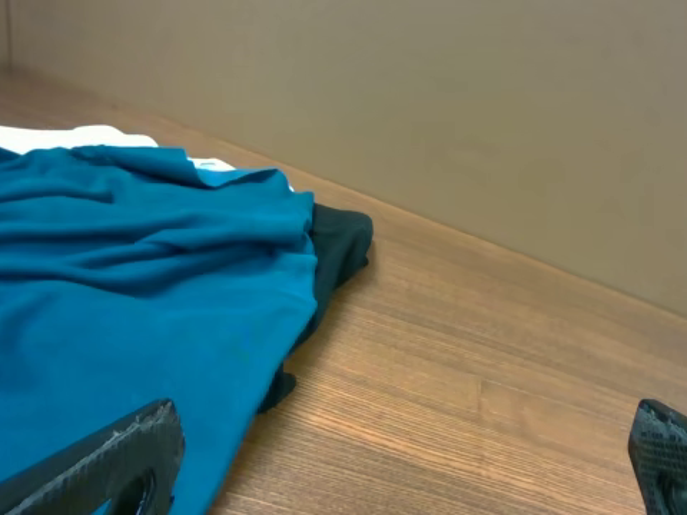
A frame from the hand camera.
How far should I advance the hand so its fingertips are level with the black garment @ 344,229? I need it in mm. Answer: approx. 354 mm
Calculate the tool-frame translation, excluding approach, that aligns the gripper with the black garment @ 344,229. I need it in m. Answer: 0.065 m left, 0.104 m down
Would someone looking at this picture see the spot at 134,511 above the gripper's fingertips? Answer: no
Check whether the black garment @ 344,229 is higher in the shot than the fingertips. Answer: yes
